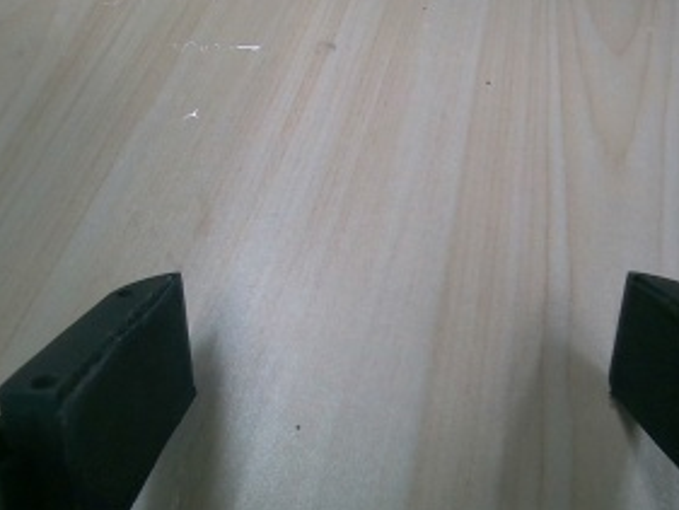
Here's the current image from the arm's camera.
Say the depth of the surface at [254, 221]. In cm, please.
11.9 cm.
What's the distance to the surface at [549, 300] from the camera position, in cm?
10.8 cm.
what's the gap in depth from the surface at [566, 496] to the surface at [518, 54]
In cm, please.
5.7 cm.
